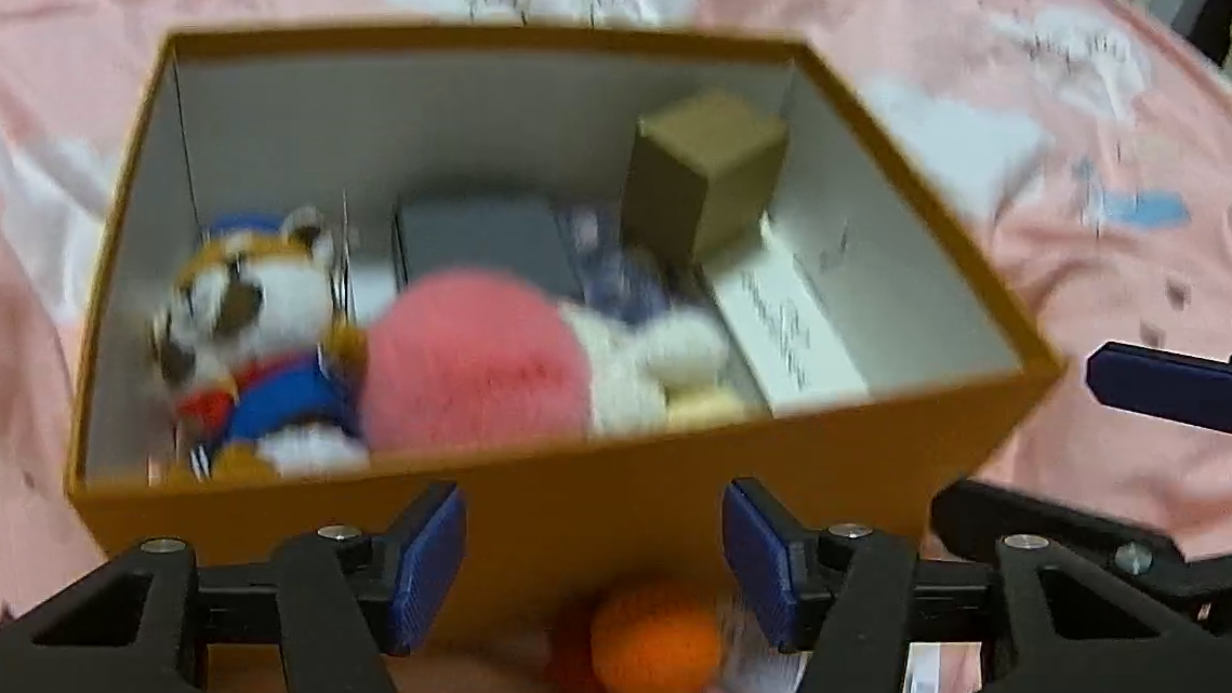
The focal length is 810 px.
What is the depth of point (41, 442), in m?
0.211
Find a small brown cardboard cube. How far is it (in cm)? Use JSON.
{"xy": [710, 174], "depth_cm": 32.4}
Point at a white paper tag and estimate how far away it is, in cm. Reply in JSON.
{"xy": [921, 688], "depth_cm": 27.4}
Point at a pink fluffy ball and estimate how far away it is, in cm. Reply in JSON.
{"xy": [477, 363], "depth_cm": 23.0}
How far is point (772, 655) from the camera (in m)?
0.275
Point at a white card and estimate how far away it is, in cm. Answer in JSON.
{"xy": [796, 331], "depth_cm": 35.5}
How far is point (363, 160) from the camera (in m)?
0.354
